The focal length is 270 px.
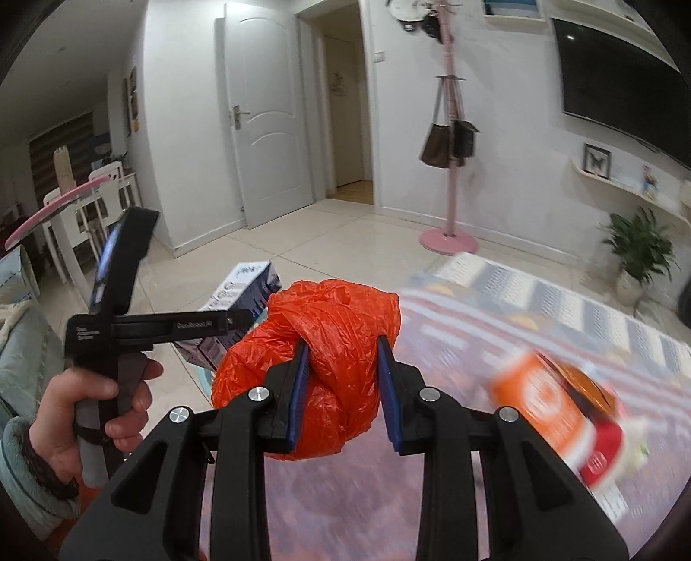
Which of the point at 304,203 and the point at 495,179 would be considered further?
the point at 304,203

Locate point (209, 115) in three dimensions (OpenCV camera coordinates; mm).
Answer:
(-1015, -1231, 1517)

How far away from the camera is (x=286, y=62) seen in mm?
1724

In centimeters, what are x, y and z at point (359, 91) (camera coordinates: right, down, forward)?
(18.4, -249.3, 287.0)

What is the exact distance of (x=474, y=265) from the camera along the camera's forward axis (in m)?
0.539

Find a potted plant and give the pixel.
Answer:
(639,250)

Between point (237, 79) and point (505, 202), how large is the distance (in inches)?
83.02

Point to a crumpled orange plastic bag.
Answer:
[333, 337]

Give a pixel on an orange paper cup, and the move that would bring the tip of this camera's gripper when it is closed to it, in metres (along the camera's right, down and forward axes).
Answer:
(544, 406), offset (0.151, 0.060, 0.014)

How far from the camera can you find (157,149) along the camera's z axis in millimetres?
1345

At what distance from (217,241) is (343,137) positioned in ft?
6.738

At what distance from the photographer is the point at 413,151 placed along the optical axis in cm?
167.0

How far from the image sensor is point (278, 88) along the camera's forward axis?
178.5 centimetres

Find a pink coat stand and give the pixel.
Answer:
[449, 173]

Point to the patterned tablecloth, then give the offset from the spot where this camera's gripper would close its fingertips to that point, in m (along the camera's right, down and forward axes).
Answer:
(497,345), offset (0.217, 0.058, 0.200)

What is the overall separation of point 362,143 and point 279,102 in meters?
1.648

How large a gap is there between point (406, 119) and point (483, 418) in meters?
1.938

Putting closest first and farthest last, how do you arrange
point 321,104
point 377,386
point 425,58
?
point 377,386 < point 425,58 < point 321,104

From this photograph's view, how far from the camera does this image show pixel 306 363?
9.9 centimetres

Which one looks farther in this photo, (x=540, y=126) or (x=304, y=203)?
(x=304, y=203)

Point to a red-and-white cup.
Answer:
(604, 449)

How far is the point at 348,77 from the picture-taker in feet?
8.760

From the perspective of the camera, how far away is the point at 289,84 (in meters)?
1.851
